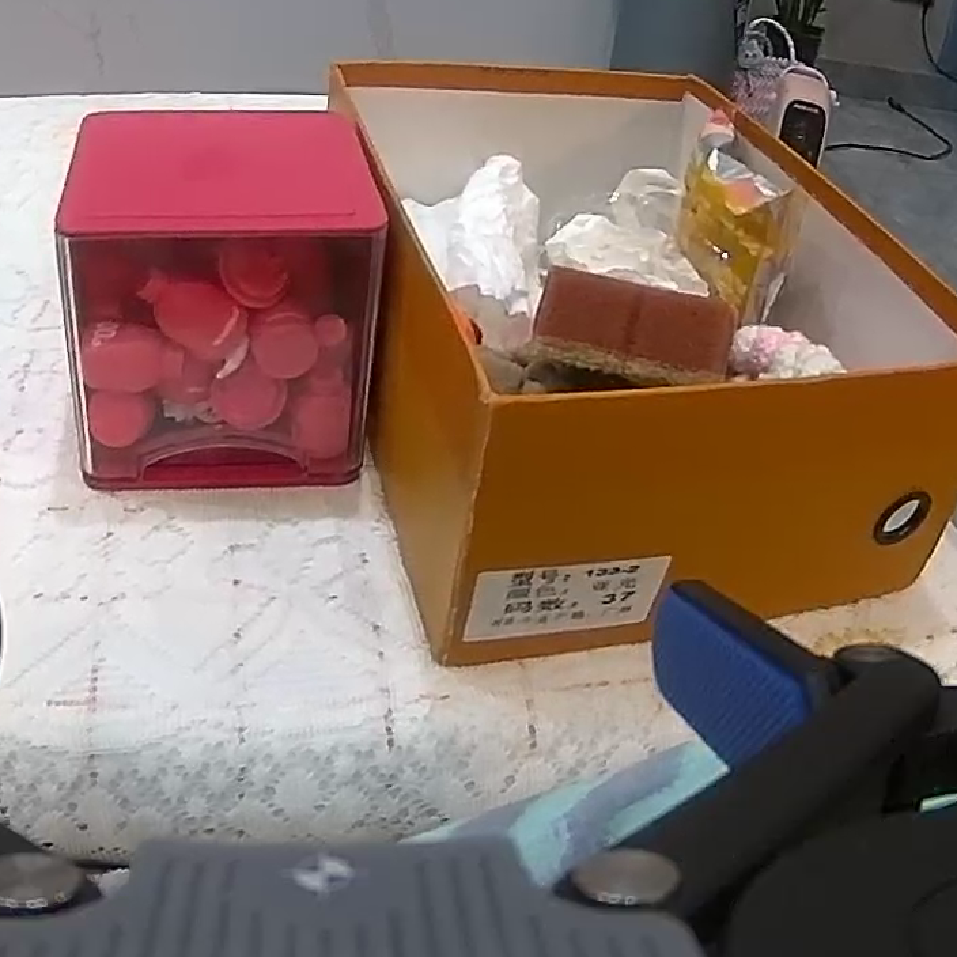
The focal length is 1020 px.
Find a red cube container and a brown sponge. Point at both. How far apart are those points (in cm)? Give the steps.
Red cube container: at (226, 190), depth ≈ 35.8 cm
Brown sponge: at (634, 318), depth ≈ 32.4 cm
Offset in the image plane ≈ 14.5 cm
Depth offset = 35.8 - 32.4 = 3.4 cm
Total distance = sqrt(offset in the image plane^2 + depth offset^2) = sqrt(14.5^2 + 3.4^2) = 14.9 cm
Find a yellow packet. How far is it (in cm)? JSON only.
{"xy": [734, 218], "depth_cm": 41.3}
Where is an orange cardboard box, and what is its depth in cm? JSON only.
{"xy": [702, 490], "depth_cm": 29.6}
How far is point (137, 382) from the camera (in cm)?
37.1
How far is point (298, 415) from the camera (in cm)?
38.6
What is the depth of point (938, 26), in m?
2.173
